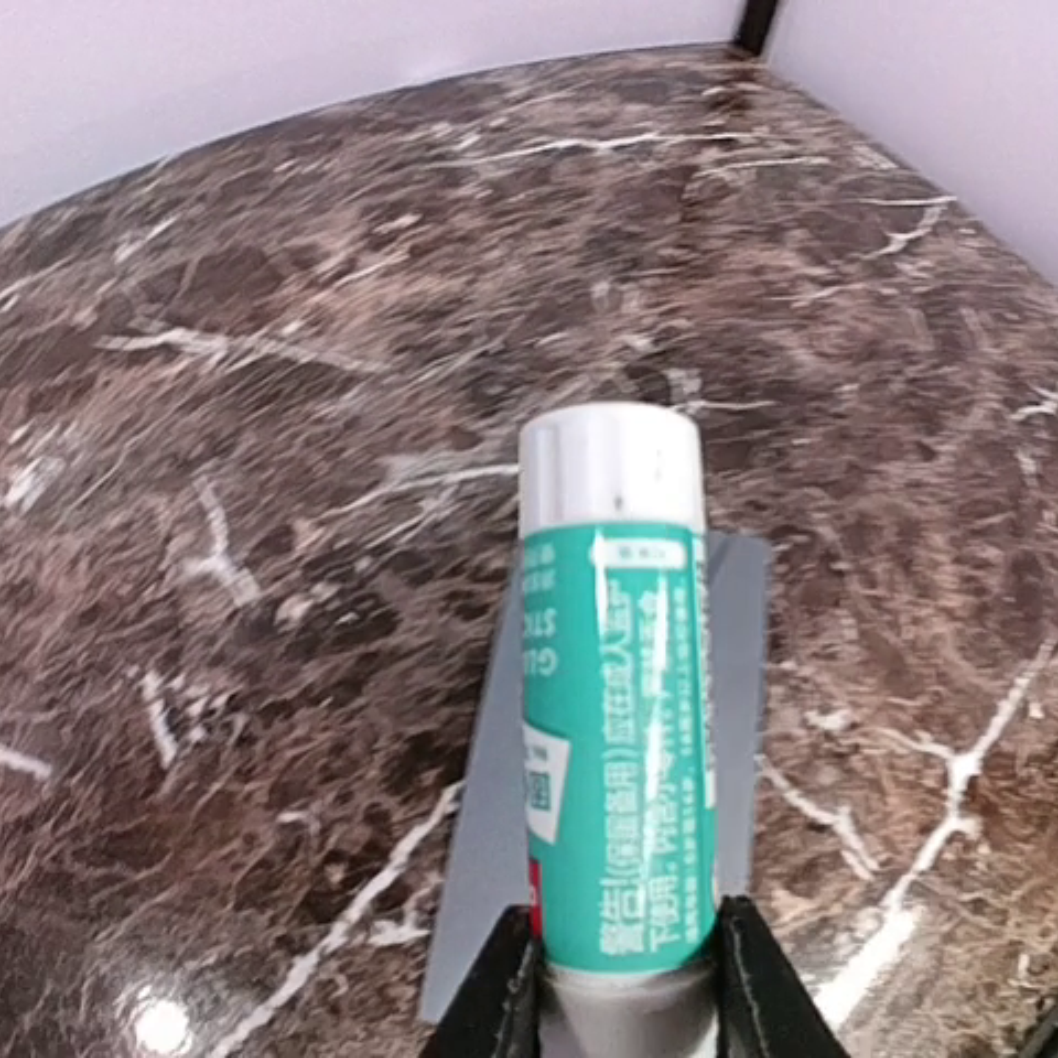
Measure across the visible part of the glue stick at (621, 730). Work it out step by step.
Real size ≈ 2.1 cm
Edge pixels: (526, 732), (709, 729)
Size in the image = √((709 - 526)² + (732 - 729)²) = 183 px
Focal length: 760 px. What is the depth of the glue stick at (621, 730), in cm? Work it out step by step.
Distance = focal length · real size / size in the image = 760 · 2.1 / 183 = 8.7 cm
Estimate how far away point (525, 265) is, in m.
0.41
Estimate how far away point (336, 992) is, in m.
0.21
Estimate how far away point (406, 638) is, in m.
0.29
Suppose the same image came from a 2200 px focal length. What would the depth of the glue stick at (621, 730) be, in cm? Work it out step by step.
Distance = focal length · real size / size in the image = 2200 · 2.1 / 183 = 25.2 cm
